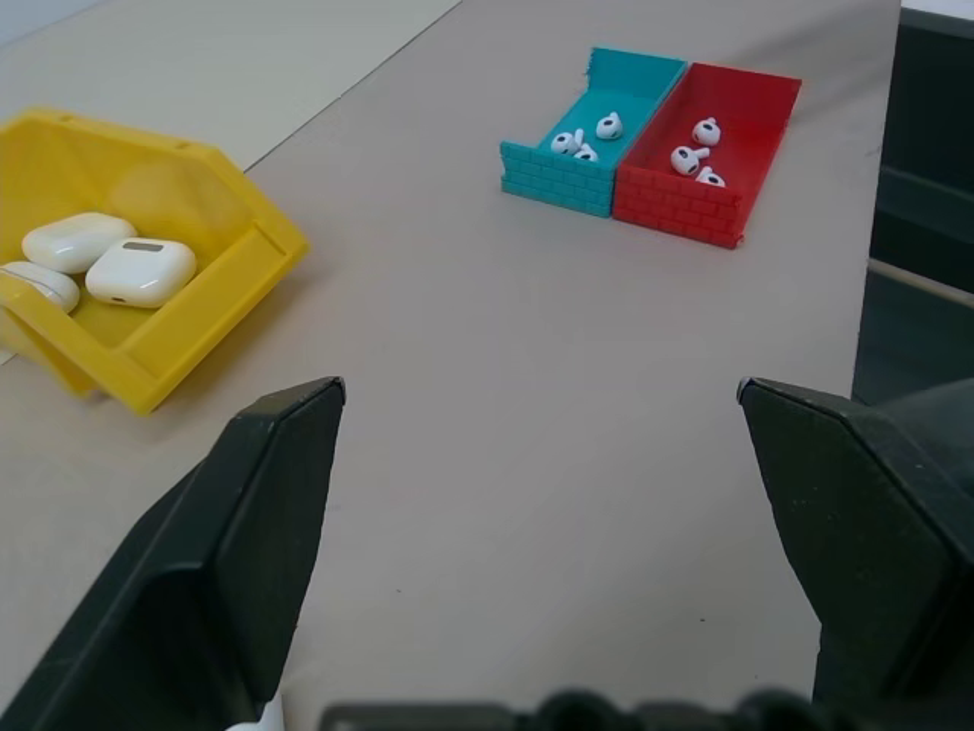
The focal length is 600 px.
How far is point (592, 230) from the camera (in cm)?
33.8
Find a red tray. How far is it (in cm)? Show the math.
Location: (749, 102)
Edges: (649, 125), (766, 172)
Size in pixels = sqrt((766 - 649)**2 + (172 - 125)**2) = 126 px
Actual size ~ 7.7 cm
Distance from the camera = focal length * actual size / size in pixels = 600 * 7.7 / 126 = 36.7 cm
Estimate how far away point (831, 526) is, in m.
0.08
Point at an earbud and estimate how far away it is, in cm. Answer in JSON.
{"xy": [685, 159], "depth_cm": 35.6}
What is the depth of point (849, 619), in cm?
7.2
